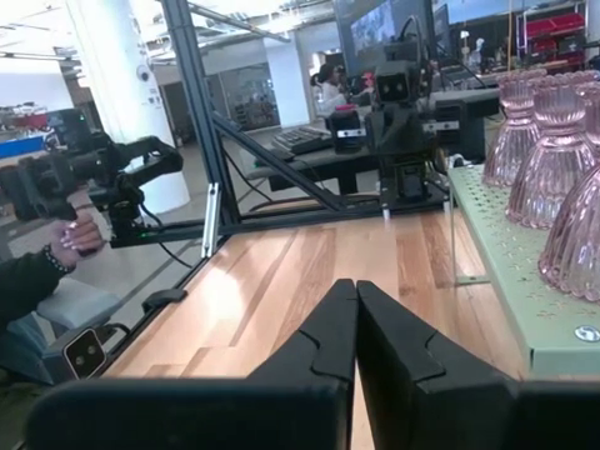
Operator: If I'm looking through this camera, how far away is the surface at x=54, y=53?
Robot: approx. 4.362 m
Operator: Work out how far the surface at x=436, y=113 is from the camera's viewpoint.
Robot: approx. 0.550 m
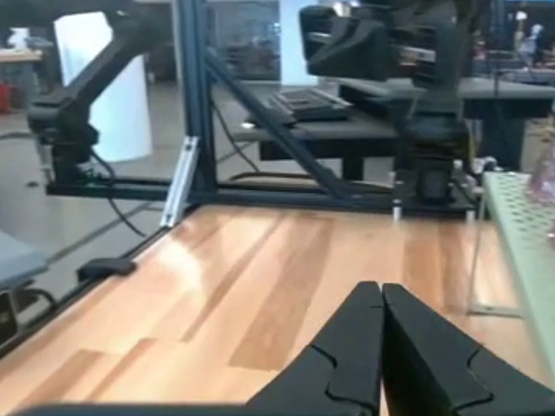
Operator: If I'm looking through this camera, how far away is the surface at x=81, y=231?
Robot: approx. 2.832 m
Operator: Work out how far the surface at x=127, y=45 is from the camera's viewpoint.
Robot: approx. 0.946 m
